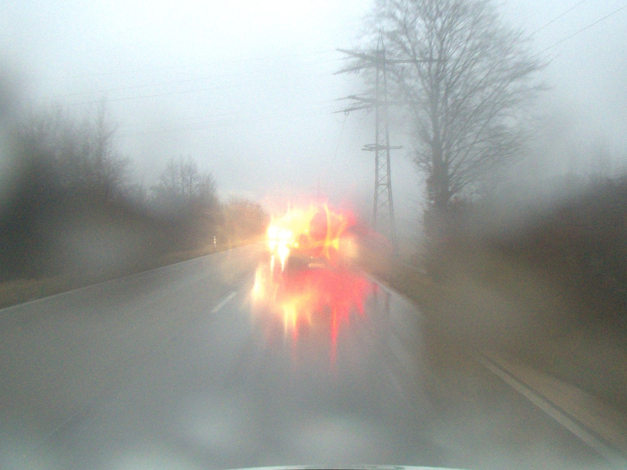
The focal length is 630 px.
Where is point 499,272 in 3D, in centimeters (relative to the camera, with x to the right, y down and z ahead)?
(485, 93, 1641)

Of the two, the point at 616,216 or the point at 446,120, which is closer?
the point at 616,216

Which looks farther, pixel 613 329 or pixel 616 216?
pixel 616 216

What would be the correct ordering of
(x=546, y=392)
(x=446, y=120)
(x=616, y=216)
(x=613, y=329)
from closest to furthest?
(x=546, y=392) < (x=613, y=329) < (x=616, y=216) < (x=446, y=120)

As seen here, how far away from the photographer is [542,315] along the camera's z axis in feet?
40.6

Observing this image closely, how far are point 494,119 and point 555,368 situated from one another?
19.1 m

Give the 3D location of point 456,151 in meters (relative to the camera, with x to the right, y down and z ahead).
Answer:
(5.92, -3.29, 26.08)

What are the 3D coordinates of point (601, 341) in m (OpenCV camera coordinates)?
(4.40, 1.55, 9.61)

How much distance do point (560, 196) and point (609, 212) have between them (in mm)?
3139

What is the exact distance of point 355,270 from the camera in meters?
17.5

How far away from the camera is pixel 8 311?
462 inches

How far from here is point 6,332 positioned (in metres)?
9.31

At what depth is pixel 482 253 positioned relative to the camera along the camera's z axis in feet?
56.8

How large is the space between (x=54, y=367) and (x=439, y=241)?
16.7m

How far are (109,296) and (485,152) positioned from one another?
1640 cm

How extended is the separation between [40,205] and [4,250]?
3.90 m

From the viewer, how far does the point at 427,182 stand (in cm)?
2573

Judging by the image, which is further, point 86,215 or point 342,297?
point 86,215

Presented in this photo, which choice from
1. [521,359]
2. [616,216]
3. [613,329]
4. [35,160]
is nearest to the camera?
[521,359]

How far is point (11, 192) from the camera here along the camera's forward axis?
2104cm

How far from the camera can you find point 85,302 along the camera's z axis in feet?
43.5

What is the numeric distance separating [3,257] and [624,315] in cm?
1777

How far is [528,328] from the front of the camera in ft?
33.4
